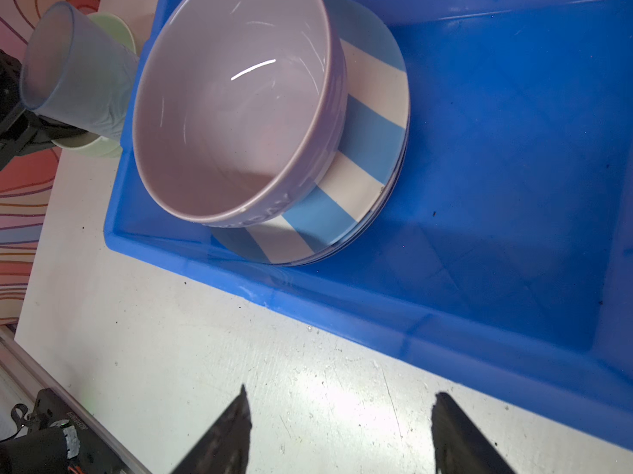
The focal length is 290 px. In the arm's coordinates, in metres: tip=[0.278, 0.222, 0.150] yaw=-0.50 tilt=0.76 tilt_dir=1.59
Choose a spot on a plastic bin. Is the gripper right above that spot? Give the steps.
Plastic bin: pixel (557, 267)
Where the gripper would land: (415, 346)
Error right in the image: about 0.092 m
Error up in the image: about 0.050 m
Image right, in the arm's axes = (cos(yaw), sin(yaw)) = (cos(-0.50), sin(-0.50)) = (0.878, -0.479)
Image up, in the arm's axes = (-sin(yaw), cos(yaw)) = (0.479, 0.878)
Move = error right * image right + error up * image up = 0.092 * (0.878, -0.479) + 0.050 * (0.479, 0.878) = (0.105, 0.000) m
Goal = tip + move = (0.278, 0.222) + (0.105, 0.000) = (0.383, 0.222) m
Length of the move = sqrt(0.105^2 + 0.000^2) = 0.105 m
Lined up (within 0.02 m)? 0.105 >= 0.02, so no
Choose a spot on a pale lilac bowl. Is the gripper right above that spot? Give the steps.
Pale lilac bowl: pixel (241, 102)
Where the gripper would land: (415, 346)
Error right in the image: about -0.121 m
Error up in the image: about 0.182 m
Image right, in the arm's axes = (cos(yaw), sin(yaw)) = (cos(-0.50), sin(-0.50)) = (0.878, -0.479)
Image up, in the arm's axes = (-sin(yaw), cos(yaw)) = (0.479, 0.878)
Move = error right * image right + error up * image up = -0.121 * (0.878, -0.479) + 0.182 * (0.479, 0.878) = (-0.019, 0.218) m
Goal = tip + move = (0.278, 0.222) + (-0.019, 0.218) = (0.259, 0.440) m
Length of the move = sqrt((-0.019)^2 + 0.218^2) = 0.219 m
Lined up (within 0.02 m)? 0.219 >= 0.02, so no
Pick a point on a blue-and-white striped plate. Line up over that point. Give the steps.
Blue-and-white striped plate: pixel (304, 235)
Where the gripper would land: (415, 346)
Error right in the image: about -0.069 m
Error up in the image: about 0.076 m
Image right, in the arm's axes = (cos(yaw), sin(yaw)) = (cos(-0.50), sin(-0.50)) = (0.878, -0.479)
Image up, in the arm's axes = (-sin(yaw), cos(yaw)) = (0.479, 0.878)
Move = error right * image right + error up * image up = -0.069 * (0.878, -0.479) + 0.076 * (0.479, 0.878) = (-0.024, 0.100) m
Goal = tip + move = (0.278, 0.222) + (-0.024, 0.100) = (0.254, 0.322) m
Length of the move = sqrt((-0.024)^2 + 0.100^2) = 0.103 m
Already lined up (within 0.02 m)? 0.103 >= 0.02, so no
